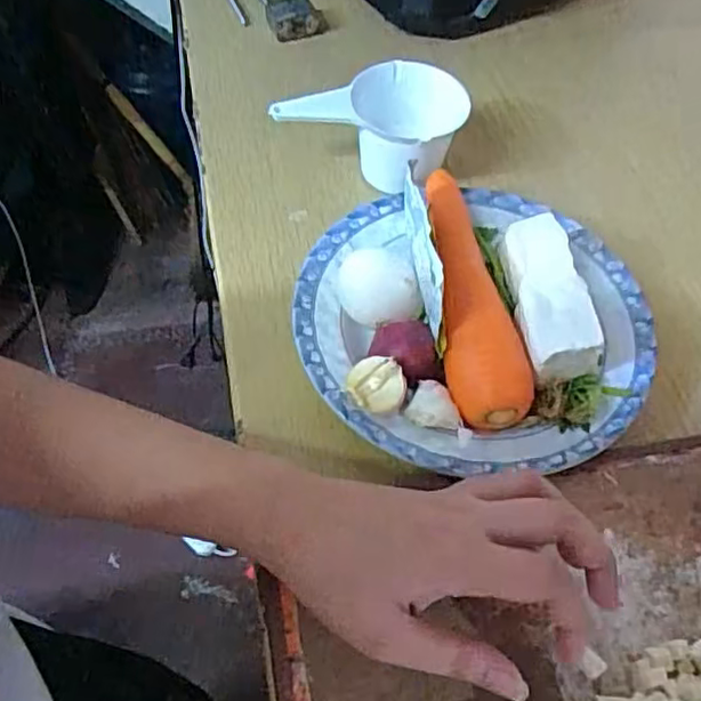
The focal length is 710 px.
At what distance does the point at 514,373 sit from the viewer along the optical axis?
0.395 metres

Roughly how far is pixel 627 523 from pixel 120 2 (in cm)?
103.2

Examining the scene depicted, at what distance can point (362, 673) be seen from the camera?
32.6 centimetres

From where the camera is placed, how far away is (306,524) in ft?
1.021

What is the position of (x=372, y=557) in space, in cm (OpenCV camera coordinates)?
(1.0, 8.9, 30.2)

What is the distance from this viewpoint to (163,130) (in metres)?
1.703

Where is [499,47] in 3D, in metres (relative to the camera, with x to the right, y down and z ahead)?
(0.138, -0.280, 0.661)

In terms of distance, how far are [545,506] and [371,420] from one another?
0.391 ft

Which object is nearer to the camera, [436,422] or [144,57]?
[436,422]

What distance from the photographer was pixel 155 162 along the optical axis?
175.2 centimetres

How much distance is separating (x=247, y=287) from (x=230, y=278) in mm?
15

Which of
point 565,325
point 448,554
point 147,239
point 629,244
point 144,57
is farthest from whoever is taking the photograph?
point 147,239

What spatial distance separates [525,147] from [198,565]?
103.8 cm

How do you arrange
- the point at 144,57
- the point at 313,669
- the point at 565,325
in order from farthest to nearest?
1. the point at 144,57
2. the point at 565,325
3. the point at 313,669

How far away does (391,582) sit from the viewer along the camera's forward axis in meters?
0.298

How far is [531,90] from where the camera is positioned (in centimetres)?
62.4

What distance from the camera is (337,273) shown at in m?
0.453

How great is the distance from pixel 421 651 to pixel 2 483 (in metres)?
0.221

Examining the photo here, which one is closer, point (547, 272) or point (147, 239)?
point (547, 272)

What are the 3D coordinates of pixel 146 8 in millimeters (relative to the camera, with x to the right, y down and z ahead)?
(-302, -506, 1064)

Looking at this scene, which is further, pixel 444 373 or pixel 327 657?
pixel 444 373

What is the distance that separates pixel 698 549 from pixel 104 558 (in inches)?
48.17

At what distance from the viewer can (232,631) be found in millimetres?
1304
